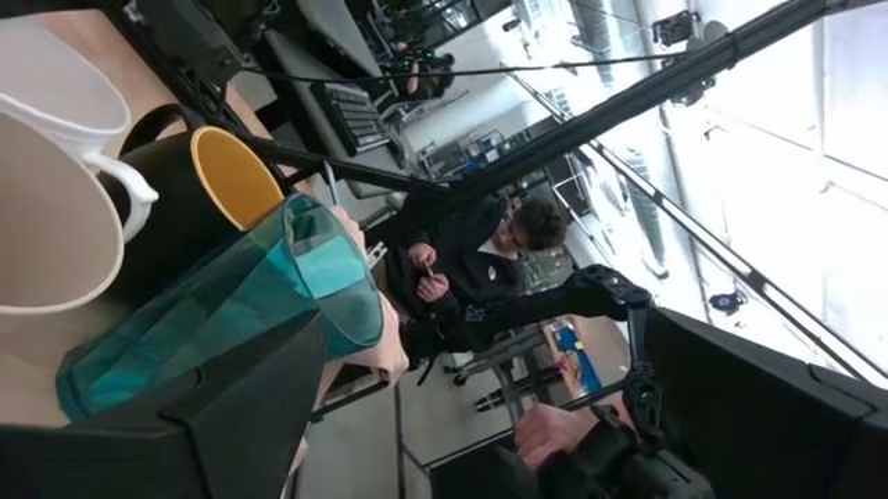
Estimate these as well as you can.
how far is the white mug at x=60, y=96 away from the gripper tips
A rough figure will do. 24 centimetres
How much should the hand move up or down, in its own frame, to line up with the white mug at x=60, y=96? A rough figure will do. up by 5 centimetres
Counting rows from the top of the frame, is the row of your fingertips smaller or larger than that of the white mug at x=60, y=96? larger
